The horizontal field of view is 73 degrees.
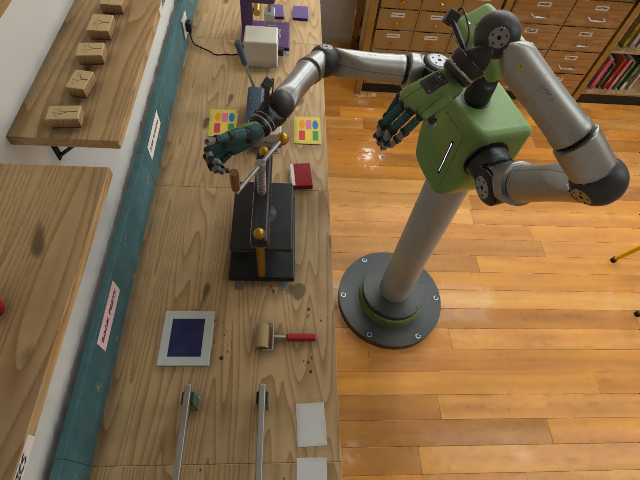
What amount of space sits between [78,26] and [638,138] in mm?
3645

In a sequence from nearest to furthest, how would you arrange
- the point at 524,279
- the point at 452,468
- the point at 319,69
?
the point at 319,69 → the point at 452,468 → the point at 524,279

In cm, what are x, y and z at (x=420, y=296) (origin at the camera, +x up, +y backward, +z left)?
(-28.4, -218.4, -50.5)

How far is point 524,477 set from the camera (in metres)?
1.906

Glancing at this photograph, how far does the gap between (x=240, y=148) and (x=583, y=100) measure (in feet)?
10.786

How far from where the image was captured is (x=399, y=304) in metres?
2.150

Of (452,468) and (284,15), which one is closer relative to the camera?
(452,468)

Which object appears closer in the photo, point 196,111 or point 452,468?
point 196,111

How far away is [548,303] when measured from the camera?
2383mm

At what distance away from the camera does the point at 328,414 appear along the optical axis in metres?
1.144

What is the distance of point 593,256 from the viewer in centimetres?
258.0

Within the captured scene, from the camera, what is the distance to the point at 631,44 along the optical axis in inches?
117.43

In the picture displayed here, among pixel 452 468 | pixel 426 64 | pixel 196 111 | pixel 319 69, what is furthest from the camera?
pixel 452 468

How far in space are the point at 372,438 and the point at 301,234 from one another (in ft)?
3.525

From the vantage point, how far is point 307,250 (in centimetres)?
140.8

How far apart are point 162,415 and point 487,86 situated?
1185mm

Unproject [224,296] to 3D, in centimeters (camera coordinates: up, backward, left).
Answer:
(-16.9, -129.8, 28.5)

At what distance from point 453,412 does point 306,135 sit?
1428 millimetres

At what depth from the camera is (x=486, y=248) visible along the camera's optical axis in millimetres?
2546

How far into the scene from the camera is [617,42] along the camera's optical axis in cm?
288.4

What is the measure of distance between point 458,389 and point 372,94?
2127mm

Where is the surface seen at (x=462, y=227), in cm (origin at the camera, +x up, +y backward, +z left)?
(7.5, -261.4, -85.6)

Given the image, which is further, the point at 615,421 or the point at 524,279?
the point at 524,279
